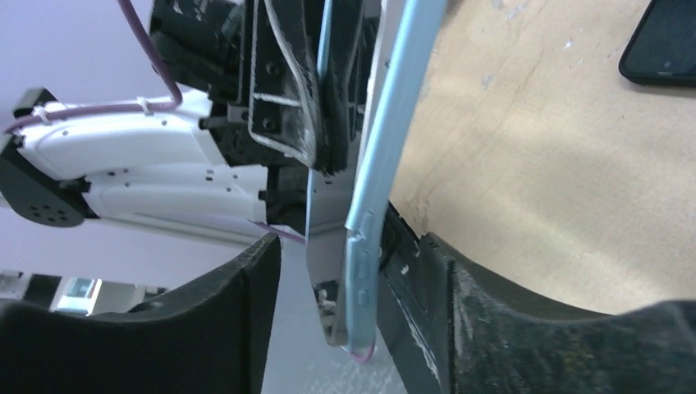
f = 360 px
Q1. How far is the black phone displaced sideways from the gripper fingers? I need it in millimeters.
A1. right by 189

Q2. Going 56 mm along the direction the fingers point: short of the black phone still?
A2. Yep

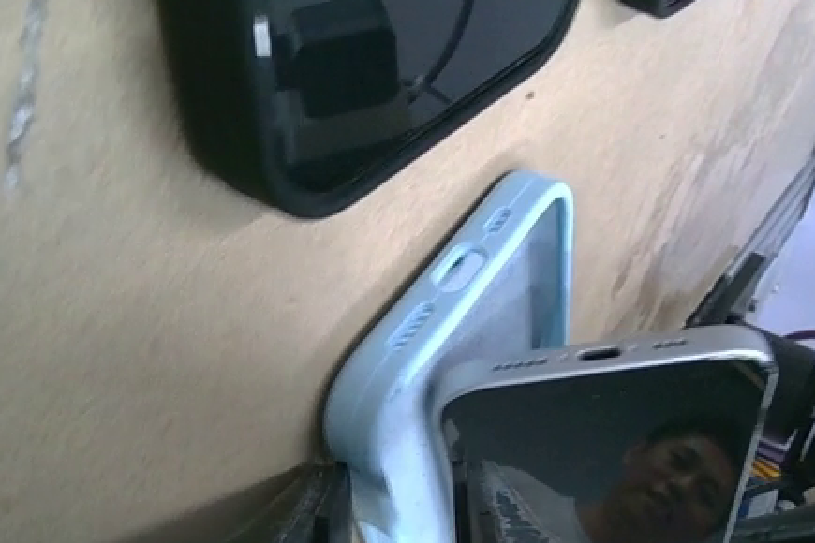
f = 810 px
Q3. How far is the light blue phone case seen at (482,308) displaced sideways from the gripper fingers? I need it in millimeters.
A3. right by 15

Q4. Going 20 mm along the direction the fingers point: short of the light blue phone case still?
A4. Yep

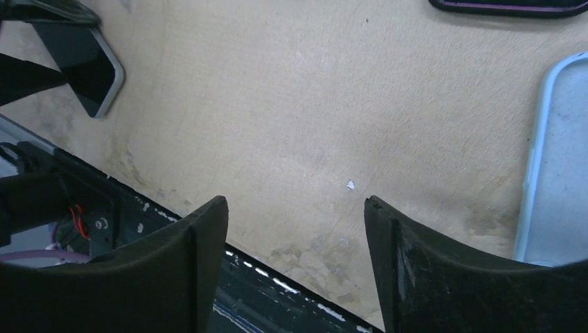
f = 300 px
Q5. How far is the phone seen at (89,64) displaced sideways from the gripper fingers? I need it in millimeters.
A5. left by 204

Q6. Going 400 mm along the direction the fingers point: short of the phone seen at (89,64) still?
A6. Nope

